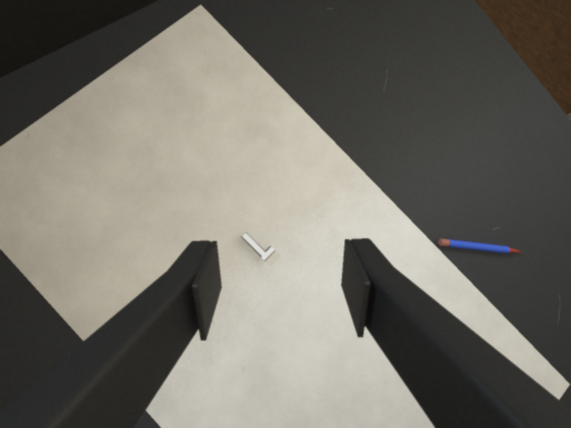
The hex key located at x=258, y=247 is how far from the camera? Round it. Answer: about 0.34 m
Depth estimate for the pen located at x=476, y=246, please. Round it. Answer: about 0.37 m
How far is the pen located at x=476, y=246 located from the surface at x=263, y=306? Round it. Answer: about 0.28 m
